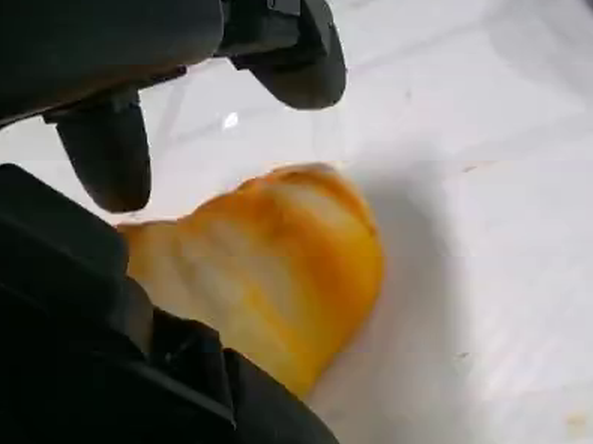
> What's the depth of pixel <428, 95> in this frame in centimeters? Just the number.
27.4
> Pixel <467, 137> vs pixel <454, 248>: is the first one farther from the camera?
yes
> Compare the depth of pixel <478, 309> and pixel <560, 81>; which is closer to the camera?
pixel <478, 309>
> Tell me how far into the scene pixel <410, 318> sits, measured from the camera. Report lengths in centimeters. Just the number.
18.7
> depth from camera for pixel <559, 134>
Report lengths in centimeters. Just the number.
22.2
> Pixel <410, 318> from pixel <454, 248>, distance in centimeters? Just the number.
3.1
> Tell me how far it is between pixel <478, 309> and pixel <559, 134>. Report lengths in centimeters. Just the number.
8.2
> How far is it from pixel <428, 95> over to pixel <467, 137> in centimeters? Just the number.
4.1
